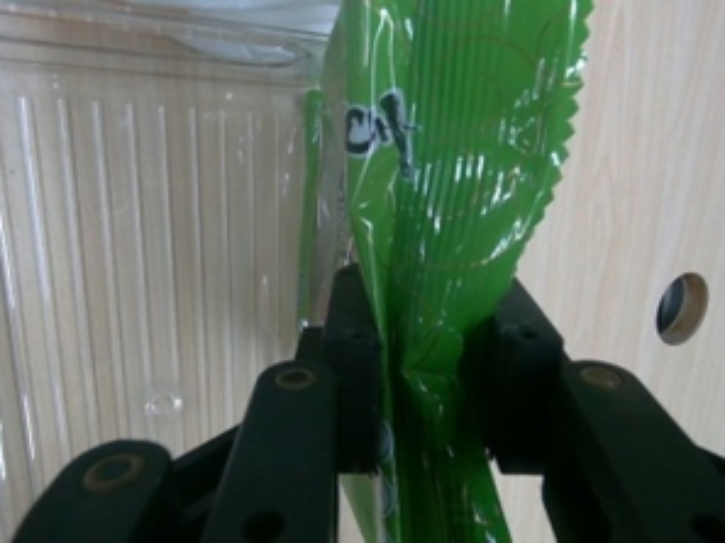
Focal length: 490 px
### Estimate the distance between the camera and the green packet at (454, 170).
Approx. 3.0 in.

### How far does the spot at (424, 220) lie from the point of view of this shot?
Approx. 3.1 in.

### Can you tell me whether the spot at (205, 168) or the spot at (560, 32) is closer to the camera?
The spot at (560, 32).

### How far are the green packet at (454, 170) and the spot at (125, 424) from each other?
Approx. 7.0 in.

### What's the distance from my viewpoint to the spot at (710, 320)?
Approx. 12.8 in.

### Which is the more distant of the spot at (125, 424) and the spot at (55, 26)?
The spot at (125, 424).

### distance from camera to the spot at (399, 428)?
Approx. 3.4 in.

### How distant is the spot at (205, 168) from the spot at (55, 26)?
Approx. 2.5 in.

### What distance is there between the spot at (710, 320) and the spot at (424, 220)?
Approx. 13.3 in.

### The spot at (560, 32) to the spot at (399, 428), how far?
Approx. 2.6 in.

